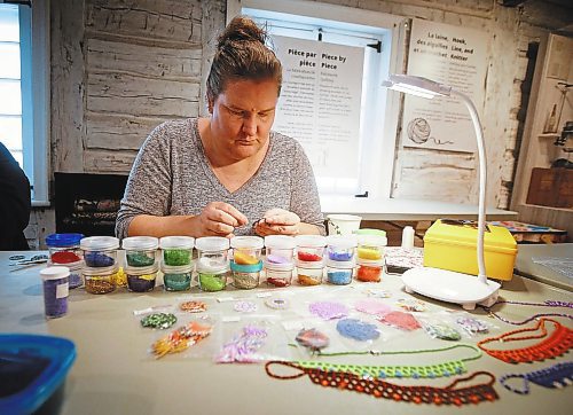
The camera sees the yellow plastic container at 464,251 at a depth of 900 mm.
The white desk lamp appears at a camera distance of 859 mm.
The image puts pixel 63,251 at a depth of 791 mm.
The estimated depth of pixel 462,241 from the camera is 901 mm.
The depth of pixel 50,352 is 503 mm.
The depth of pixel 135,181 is 1065 mm.
